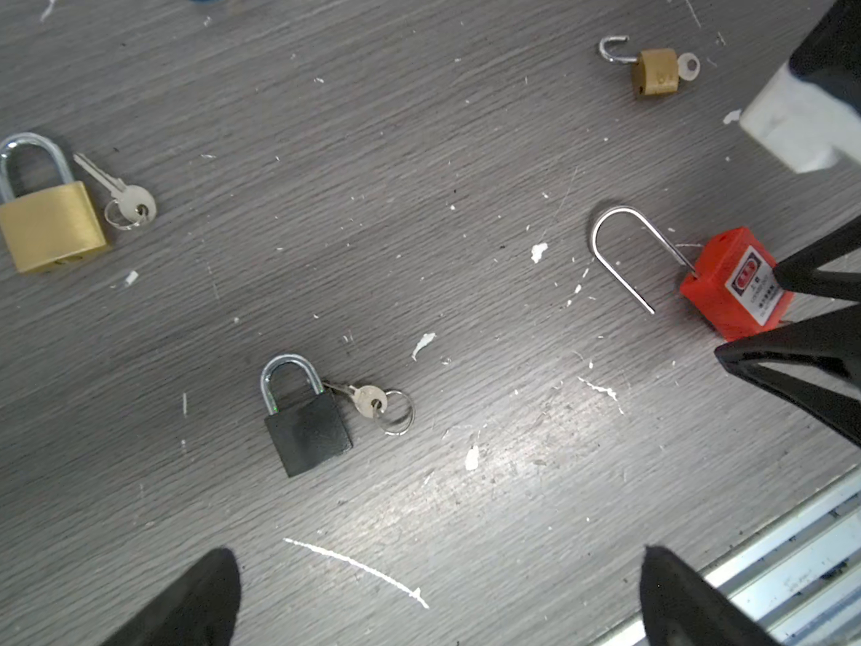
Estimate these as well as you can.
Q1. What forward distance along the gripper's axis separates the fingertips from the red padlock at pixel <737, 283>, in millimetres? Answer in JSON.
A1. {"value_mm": 136}

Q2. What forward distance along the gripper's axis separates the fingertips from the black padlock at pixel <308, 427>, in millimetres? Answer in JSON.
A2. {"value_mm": 90}

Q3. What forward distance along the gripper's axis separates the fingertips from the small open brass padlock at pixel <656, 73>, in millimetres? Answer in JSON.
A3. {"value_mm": 186}

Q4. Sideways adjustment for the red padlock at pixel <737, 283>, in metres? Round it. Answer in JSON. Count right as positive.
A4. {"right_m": 0.16}

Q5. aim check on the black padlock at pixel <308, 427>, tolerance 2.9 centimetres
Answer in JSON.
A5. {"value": false}

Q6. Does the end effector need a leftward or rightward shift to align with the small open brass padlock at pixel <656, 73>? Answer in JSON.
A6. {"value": "right"}

